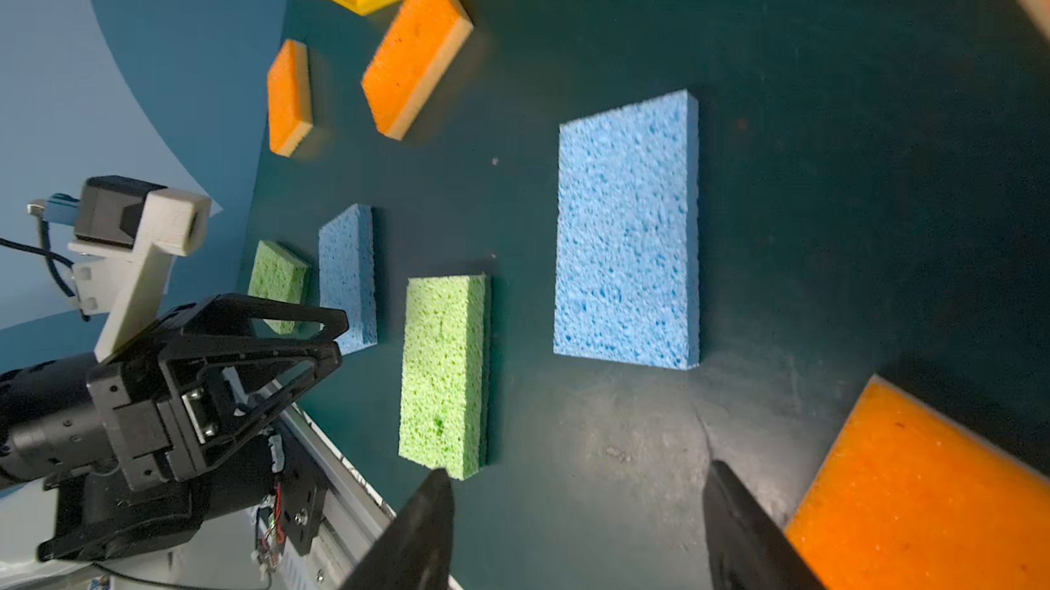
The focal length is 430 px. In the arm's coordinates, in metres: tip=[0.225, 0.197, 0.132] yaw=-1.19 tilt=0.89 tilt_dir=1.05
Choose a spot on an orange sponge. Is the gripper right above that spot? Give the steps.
Orange sponge: pixel (947, 520)
Where the gripper would land: (730, 411)
Error right in the image ≈ 0.069 m
Error up in the image ≈ -0.020 m
Image right, in the arm's axes = (cos(yaw), sin(yaw)) = (cos(-1.19), sin(-1.19)) = (0.372, -0.928)
Image up, in the arm's axes = (-sin(yaw), cos(yaw)) = (0.928, 0.372)
Move = error right × image right + error up × image up = 0.069 × (0.372, -0.928) + (-0.020) × (0.928, 0.372) = (0.007, -0.071) m
New position = tip + move = (0.225, 0.197) + (0.007, -0.071) = (0.232, 0.126) m
Distance to move = √(0.007² + (-0.071)²) = 0.071 m
Lined up (within 0.02 m)? 0.071 ≥ 0.02, so no
